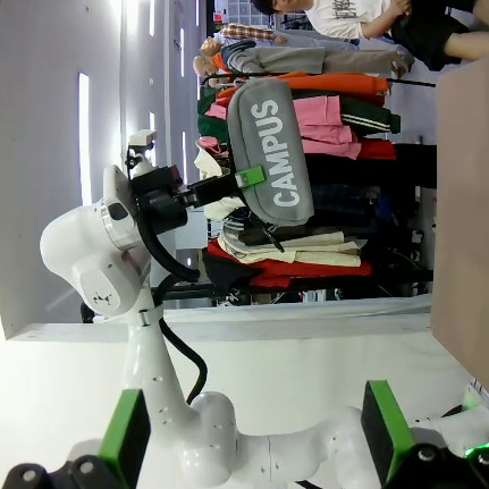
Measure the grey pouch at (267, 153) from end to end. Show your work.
Physical size ≈ 20.7 cm
Edge pixels: (253, 79), (282, 226)
Size in pixels = sqrt((282 - 253)^2 + (226 - 79)^2) = 150 px
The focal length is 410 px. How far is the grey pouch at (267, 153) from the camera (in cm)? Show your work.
Depth = focal length * physical size / size in pixels = 410 * 20.7 / 150 = 56.6 cm
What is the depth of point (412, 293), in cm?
252.5
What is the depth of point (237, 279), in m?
1.991
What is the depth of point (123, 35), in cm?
372.6
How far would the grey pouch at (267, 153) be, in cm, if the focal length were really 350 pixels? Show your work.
Depth = focal length * physical size / size in pixels = 350 * 20.7 / 150 = 48.3 cm
